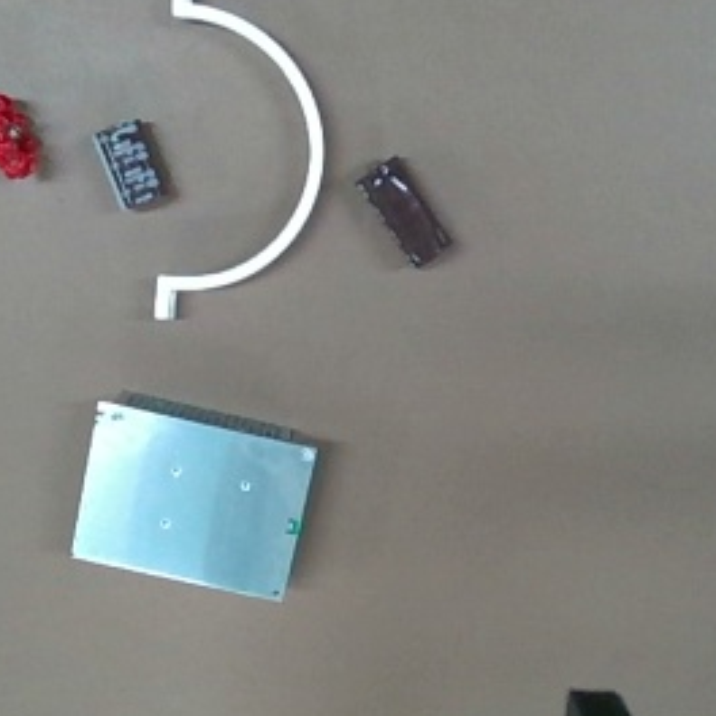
**Given the location of the white curved bracket seen at (x=188, y=12), what camera-frame translation (left/right, up/down, forward/back) would bring the red valve seen at (x=1, y=123) to it?
A) right by 103 millimeters, up by 65 millimeters, forward by 10 millimeters
B) left by 103 millimeters, down by 65 millimeters, forward by 10 millimeters
C) right by 103 millimeters, down by 65 millimeters, forward by 10 millimeters
D) left by 103 millimeters, up by 65 millimeters, forward by 10 millimeters**
A) right by 103 millimeters, up by 65 millimeters, forward by 10 millimeters

**in this photo, which way does the red valve seen at (x=1, y=123) have to slide to end up at the silver box seen at (x=193, y=494): right or left?
A) left
B) right**
B) right

**Is the measured width of the silver box seen at (x=193, y=494) above 300 millimeters?
A) Yes
B) No**
B) No

**I need the image direction: is the silver box seen at (x=193, y=494) up or down from the red valve seen at (x=1, y=123) in this shot?
A) down
B) up**
A) down

